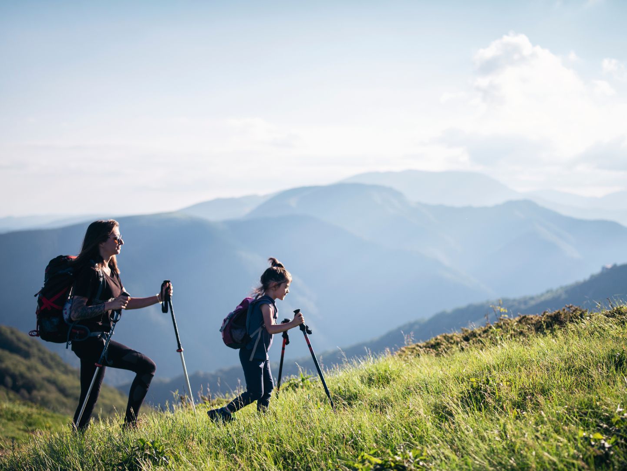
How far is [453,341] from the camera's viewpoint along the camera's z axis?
8010 mm

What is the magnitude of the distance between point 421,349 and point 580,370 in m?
3.96

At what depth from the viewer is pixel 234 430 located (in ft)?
15.1

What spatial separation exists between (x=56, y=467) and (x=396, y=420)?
341 cm

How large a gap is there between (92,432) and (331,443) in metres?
3.10

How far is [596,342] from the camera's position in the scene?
4.70 m

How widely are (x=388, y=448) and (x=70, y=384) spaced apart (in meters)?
90.9

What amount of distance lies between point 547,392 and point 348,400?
2365 millimetres

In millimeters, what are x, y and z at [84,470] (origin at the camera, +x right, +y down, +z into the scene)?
(-2172, 2237, 4316)

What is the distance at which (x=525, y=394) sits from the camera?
3.98m

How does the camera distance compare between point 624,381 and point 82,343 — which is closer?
point 624,381

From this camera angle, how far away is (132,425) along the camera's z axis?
5315mm

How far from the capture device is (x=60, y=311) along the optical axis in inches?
206

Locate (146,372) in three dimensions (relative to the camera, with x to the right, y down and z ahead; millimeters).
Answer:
(-2007, 1656, 5437)

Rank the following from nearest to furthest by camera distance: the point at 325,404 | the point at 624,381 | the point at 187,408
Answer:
the point at 624,381
the point at 325,404
the point at 187,408

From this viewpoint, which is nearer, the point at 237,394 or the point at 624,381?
the point at 624,381

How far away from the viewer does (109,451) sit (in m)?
4.63

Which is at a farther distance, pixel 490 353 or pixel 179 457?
pixel 490 353

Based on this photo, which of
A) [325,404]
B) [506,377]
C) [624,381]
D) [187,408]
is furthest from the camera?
[187,408]

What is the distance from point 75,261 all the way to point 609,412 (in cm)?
565

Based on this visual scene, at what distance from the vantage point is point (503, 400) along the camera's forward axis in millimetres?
3902

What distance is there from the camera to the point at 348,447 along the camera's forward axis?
377 centimetres

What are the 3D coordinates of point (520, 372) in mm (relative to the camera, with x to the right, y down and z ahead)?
(2150, 1425, 4413)
